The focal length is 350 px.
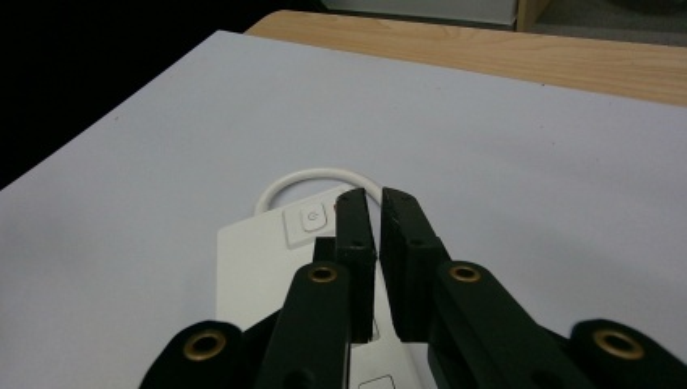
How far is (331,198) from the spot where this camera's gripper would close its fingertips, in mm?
88

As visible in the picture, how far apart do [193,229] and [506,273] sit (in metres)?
0.203

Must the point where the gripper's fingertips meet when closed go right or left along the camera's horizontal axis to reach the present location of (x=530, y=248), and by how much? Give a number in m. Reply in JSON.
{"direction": "right", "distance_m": 0.087}

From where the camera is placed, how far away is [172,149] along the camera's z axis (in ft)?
1.049

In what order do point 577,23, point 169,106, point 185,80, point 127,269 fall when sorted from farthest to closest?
1. point 577,23
2. point 185,80
3. point 169,106
4. point 127,269

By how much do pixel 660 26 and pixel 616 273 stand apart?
1.399 meters

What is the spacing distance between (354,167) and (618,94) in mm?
200

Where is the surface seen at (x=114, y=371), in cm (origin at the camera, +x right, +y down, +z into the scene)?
(-12.8, 10.0, 19.6)

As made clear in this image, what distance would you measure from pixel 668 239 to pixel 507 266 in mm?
74

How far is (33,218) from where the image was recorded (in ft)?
1.019

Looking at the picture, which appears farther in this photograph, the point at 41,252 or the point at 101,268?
the point at 41,252

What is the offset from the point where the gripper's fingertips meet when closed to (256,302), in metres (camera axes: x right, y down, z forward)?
(-0.051, 0.047, 0.060)

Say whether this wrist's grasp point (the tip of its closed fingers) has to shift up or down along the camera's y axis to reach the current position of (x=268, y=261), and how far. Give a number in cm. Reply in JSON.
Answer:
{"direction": "down", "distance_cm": 2.9}

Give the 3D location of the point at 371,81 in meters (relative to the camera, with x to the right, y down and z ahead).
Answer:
(0.025, -0.098, 0.307)

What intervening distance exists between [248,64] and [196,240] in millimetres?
227

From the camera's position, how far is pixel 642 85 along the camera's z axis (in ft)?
0.833

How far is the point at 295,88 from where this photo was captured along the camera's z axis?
33.1 centimetres

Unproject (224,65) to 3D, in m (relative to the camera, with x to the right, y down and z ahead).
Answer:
(-0.135, -0.147, 0.400)

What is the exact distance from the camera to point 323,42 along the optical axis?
41.3cm

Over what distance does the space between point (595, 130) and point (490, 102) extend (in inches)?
2.67

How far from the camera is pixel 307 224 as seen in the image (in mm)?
192

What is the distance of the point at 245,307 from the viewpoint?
17.3 centimetres

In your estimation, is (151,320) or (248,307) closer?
(248,307)

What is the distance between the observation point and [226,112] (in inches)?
13.26

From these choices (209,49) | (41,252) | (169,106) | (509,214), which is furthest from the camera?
(209,49)

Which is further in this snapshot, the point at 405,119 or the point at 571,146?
the point at 405,119

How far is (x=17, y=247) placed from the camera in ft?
0.952
